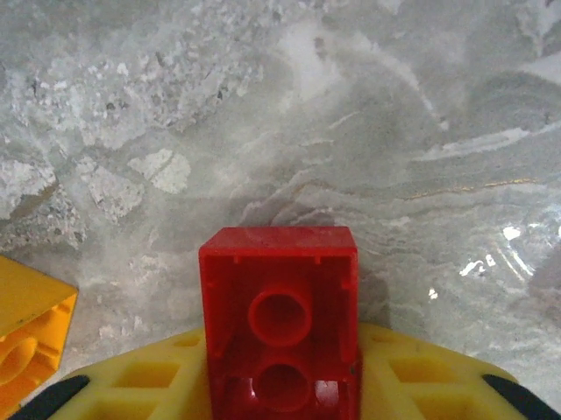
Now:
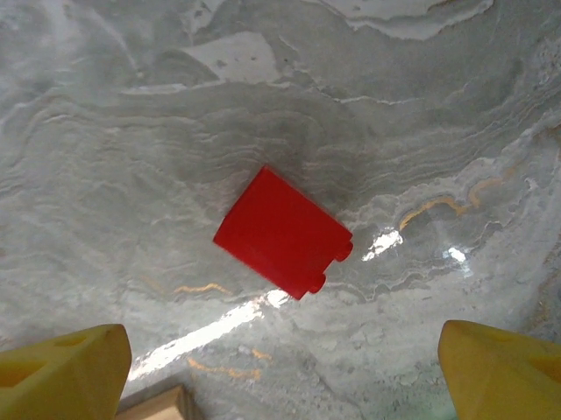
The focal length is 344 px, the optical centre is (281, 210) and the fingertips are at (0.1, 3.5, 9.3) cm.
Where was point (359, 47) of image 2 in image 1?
out of view
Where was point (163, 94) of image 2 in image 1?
[485, 150]
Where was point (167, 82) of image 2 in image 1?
[493, 130]
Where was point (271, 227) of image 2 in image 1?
out of view
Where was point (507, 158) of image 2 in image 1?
out of view
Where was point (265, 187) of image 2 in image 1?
out of view
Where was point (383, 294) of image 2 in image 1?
out of view
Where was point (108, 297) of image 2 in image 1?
out of view
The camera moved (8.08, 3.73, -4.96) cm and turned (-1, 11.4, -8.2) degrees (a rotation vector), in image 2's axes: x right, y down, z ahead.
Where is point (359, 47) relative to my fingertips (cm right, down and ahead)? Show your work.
Match in image 1: out of view, so can't triangulate
Estimated depth ≈ 13.6 cm
Right of the camera = (x − centre x) × depth / focal length = (359 − 281) × 13.6 / 344 = 3.1 cm
Down from the camera = (y − centre y) × depth / focal length = (47 − 210) × 13.6 / 344 = -6.4 cm
Offset = (right, down, depth) − fingertips = (3.1, -6.4, 13.6) − (0.1, 3.5, 9.3) = (3.0, -9.9, 4.3) cm
Between the fingers? no
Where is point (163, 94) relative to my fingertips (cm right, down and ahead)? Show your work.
Match in image 1: (485, 150)
Lens distortion: small
Corrected for the turn = (485, 150) rotated by (1, -11.4, 8.2) degrees = (408, 172)
Shift in x = 408 − 163 = 245 px
Pixels from centre = 408 − 281 = 127 px
Depth = (focal length × move right − pixels from centre × move ahead) / shift = (344 × 8.08 − 127 × (-4.96)) / 245 = (2779.52 − (-629.92)) / 245 = 3409.44 / 245 = 13.9 cm
Right of the camera = (x − centre x) × depth / focal length = (163 − 281) × 13.9 / 344 = -4.8 cm
Down from the camera = (y − centre y) × depth / focal length = (94 − 210) × 13.9 / 344 = -4.7 cm
Offset = (right, down, depth) − fingertips = (-4.8, -4.7, 13.9) − (0.1, 3.5, 9.3) = (-4.9, -8.2, 4.6) cm
Between the fingers? no
